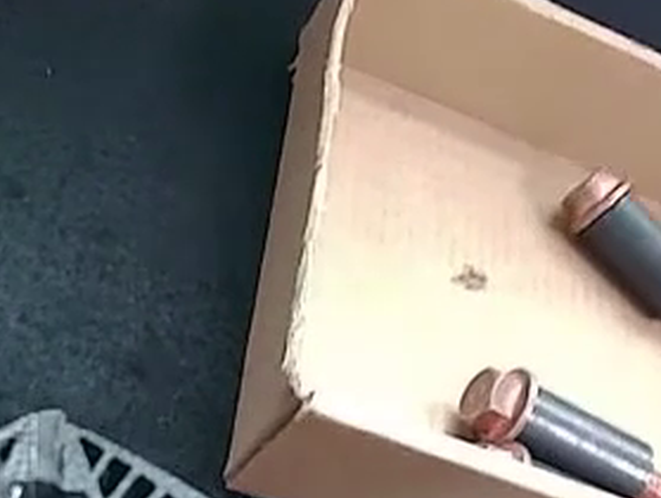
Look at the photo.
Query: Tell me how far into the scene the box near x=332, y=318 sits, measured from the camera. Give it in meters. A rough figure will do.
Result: 0.26 meters.
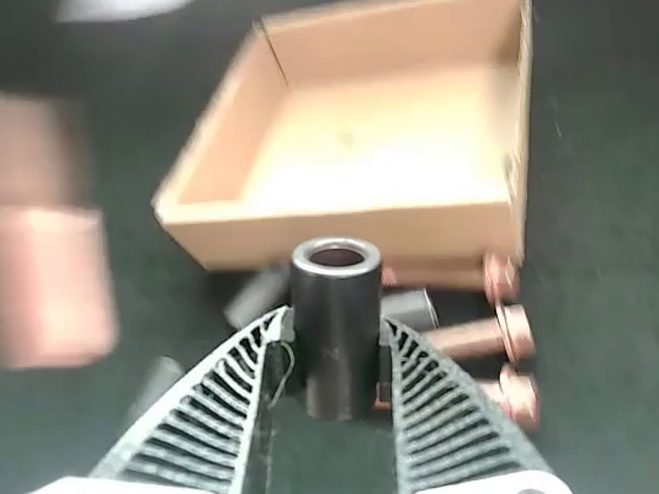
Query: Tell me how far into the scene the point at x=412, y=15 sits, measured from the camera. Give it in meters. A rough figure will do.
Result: 0.31 meters.
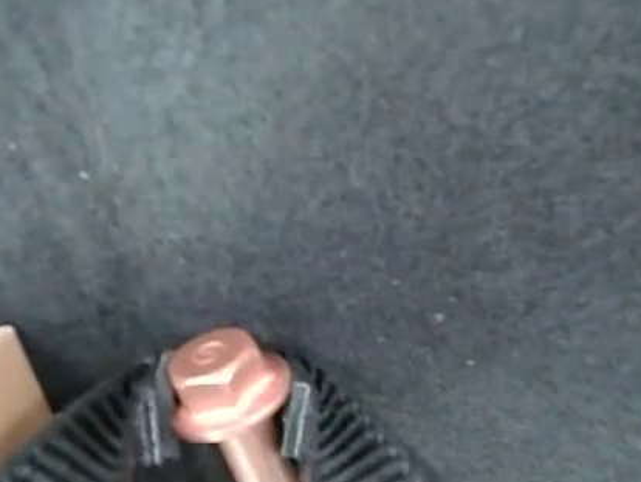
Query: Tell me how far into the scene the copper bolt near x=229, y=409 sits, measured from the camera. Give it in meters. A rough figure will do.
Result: 0.11 meters.
